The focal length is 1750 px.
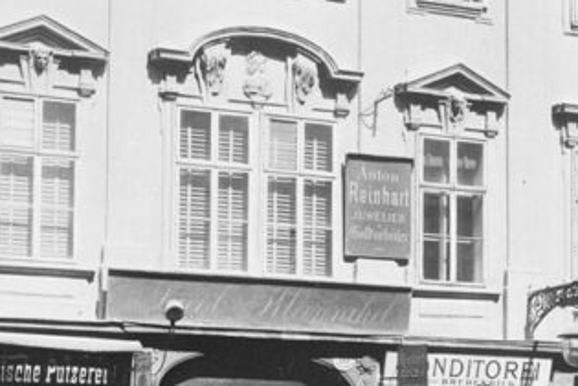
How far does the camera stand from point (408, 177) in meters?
20.0

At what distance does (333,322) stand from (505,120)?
3513 millimetres

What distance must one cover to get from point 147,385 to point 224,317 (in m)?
1.17

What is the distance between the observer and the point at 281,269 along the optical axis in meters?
19.3

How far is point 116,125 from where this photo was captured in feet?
60.6

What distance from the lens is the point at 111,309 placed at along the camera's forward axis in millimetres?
18204

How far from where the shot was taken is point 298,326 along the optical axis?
19154 mm

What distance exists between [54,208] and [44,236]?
0.99ft

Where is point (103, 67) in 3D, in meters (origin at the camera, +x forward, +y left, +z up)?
(18.44, 1.96, 1.33)

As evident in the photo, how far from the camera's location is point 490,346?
20456 mm

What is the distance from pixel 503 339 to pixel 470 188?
5.88 feet

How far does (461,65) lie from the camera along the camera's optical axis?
812 inches

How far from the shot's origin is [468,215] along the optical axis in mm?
20784

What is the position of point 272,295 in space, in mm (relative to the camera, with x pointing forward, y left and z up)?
(18998, 181, -1100)

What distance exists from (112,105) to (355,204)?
3.03 meters

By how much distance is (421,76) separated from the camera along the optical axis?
2039cm

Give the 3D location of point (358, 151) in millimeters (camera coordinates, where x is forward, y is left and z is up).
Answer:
(19860, -781, 466)

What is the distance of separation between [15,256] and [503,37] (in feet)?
22.1
